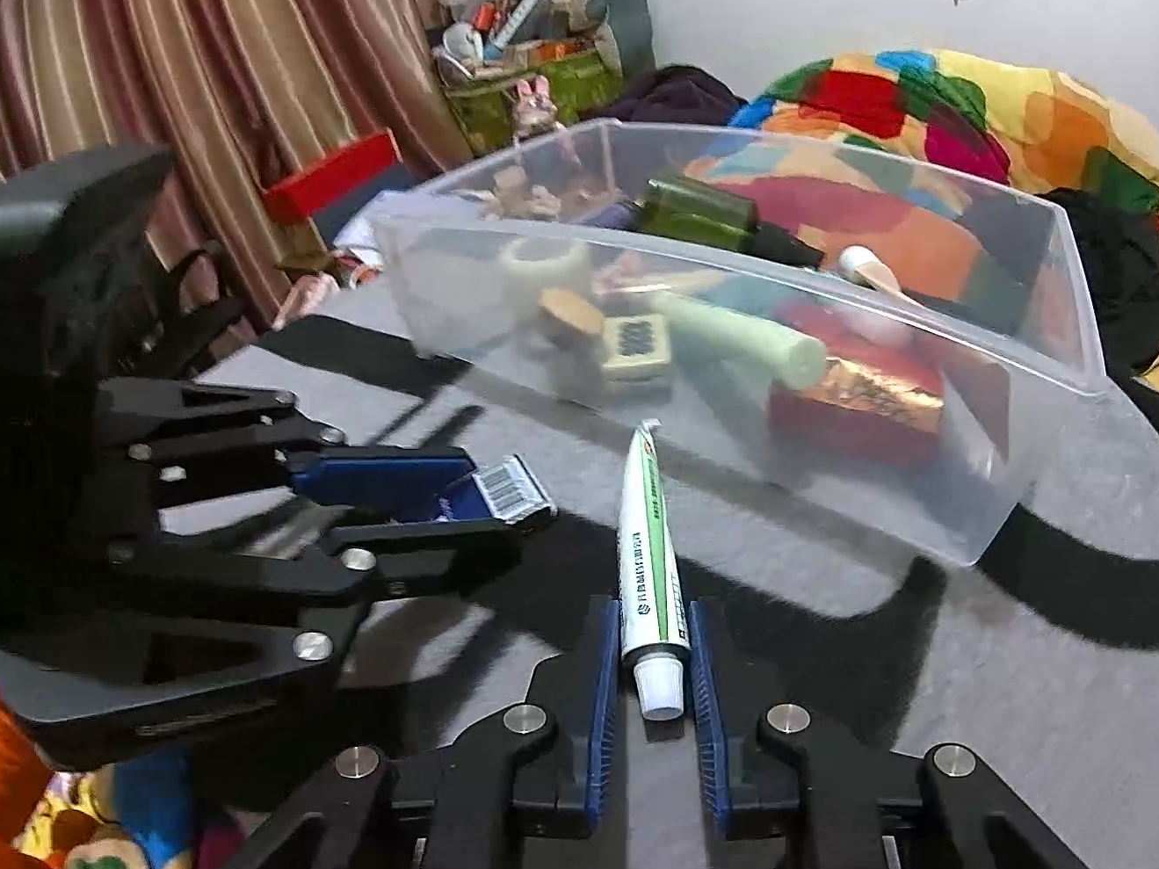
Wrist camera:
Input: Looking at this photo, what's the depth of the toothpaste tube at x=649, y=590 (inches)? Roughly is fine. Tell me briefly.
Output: Looking through the camera, the toothpaste tube at x=649, y=590 is about 5 inches away.
